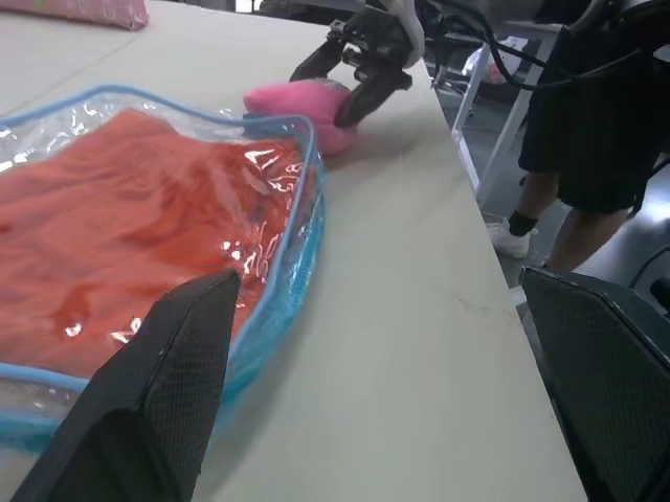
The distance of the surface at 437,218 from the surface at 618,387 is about 232 mm.
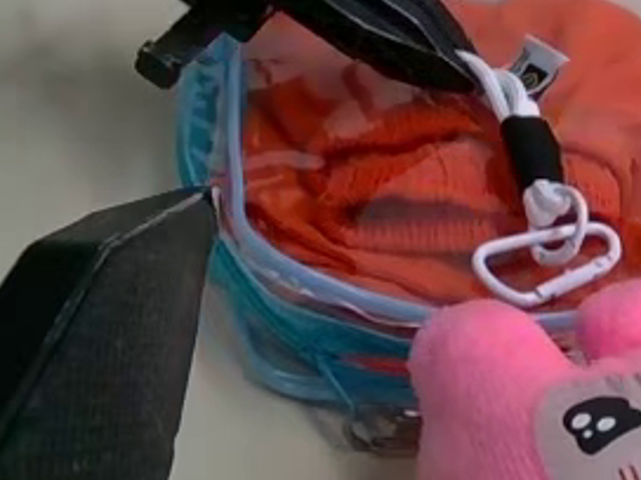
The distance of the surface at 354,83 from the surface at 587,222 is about 98 mm.
